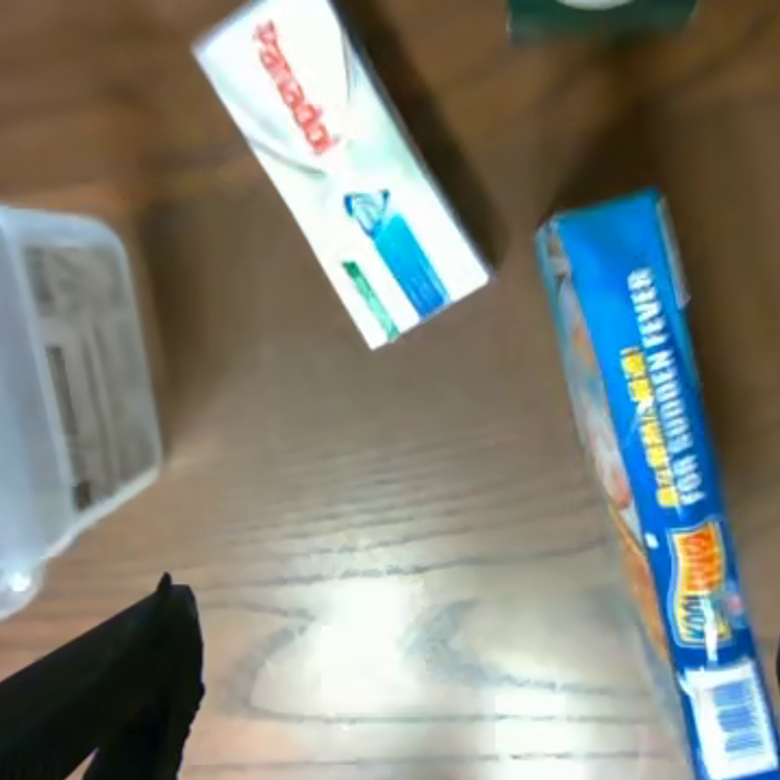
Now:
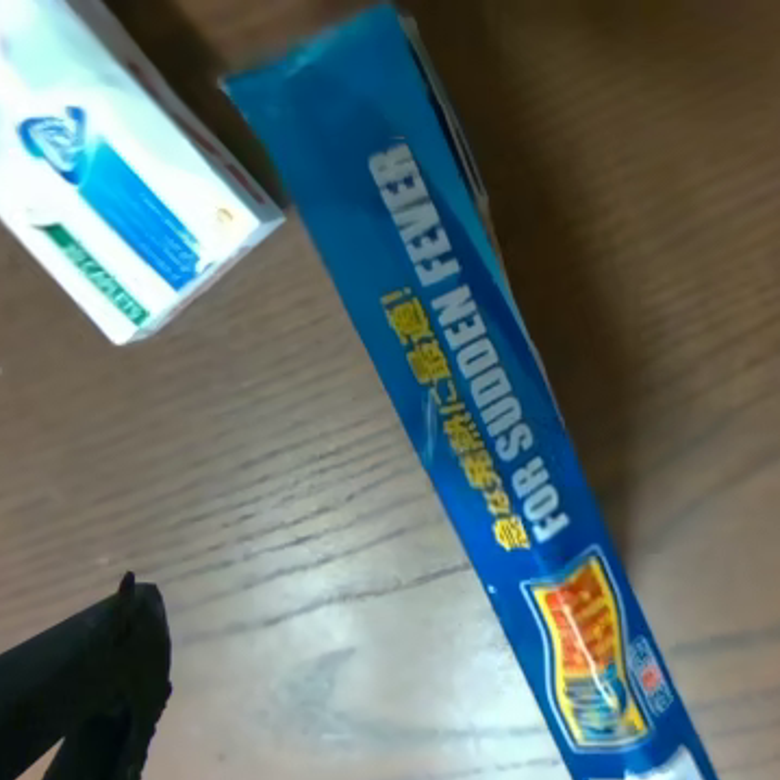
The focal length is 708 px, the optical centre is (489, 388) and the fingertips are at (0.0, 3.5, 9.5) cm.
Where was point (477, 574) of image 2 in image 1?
[633, 526]
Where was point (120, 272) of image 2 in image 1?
[387, 300]
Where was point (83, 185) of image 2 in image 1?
[378, 240]
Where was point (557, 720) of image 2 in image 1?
[671, 622]
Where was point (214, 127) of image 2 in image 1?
[460, 208]
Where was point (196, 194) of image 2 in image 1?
[451, 257]
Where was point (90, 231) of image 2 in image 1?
[374, 270]
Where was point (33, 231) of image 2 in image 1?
[336, 264]
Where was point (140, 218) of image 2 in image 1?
[410, 267]
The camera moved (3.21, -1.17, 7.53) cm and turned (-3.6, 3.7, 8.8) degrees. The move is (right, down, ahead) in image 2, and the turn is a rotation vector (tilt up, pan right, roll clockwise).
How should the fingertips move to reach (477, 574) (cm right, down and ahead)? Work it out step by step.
In image 1: (633, 526)
Lens distortion: small
With the camera's turn undone = (633, 526) rotated by (3.6, -3.7, -8.8) degrees = (601, 460)
Shift in x = 601 - 477 = 124 px
Pixels from centre = 601 - 489 = 112 px
Depth = (focal length * move right - pixels from centre * move ahead) / shift = (708 * 3.21 - 112 * 7.53) / 124 = (2272.68 - 843.36) / 124 = 1429.32 / 124 = 11.5 cm
Right of the camera = (x - centre x) * depth / focal length = (477 - 489) * 11.5 / 708 = -0.2 cm
Down from the camera = (y - centre y) * depth / focal length = (574 - 388) * 11.5 / 708 = 3.0 cm
From the fingertips = (right, down, depth) - fingertips = (-0.2, 3.0, 11.5) - (0.0, 3.5, 9.5) = (-0.2, -0.5, 2.0) cm
Is that point where the fingertips would close? no
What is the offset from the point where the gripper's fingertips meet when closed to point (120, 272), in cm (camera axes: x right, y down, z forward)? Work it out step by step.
In image 1: (387, 300)
Lens distortion: small
With the camera's turn undone = (387, 300) rotated by (3.6, -3.7, -8.8) degrees = (323, 274)
Shift in x = 323 - 120 = 203 px
Pixels from centre = 323 - 489 = -166 px
Depth = (focal length * move right - pixels from centre * move ahead) / shift = (708 * 3.21 - (-166) * 7.53) / 203 = (2272.68 - (-1249.98)) / 203 = 3522.66 / 203 = 17.4 cm
Right of the camera = (x - centre x) * depth / focal length = (120 - 489) * 17.4 / 708 = -9.1 cm
Down from the camera = (y - centre y) * depth / focal length = (272 - 388) * 17.4 / 708 = -2.9 cm
From the fingertips = (right, down, depth) - fingertips = (-9.1, -2.9, 17.4) - (0.0, 3.5, 9.5) = (-9.1, -6.4, 7.9) cm
Is that point where the fingertips would close? no
